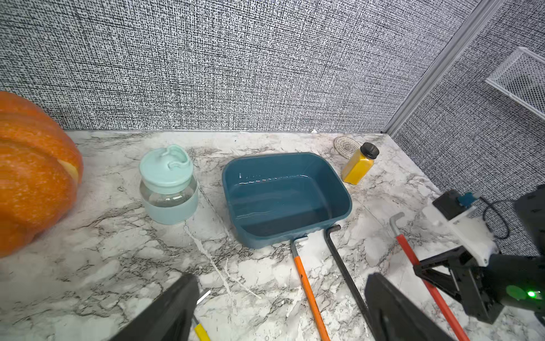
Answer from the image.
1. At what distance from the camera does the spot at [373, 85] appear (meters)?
Maybe 0.622 m.
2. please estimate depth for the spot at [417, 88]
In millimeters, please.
The depth is 691 mm.
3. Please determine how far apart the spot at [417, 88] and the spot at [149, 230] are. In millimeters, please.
I get 890 mm.
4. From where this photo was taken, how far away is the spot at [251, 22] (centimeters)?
The camera is 39.2 cm from the spot at [251, 22].
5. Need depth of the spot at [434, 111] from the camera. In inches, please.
The camera is 26.0 in from the spot at [434, 111].
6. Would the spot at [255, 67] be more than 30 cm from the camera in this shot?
Yes.
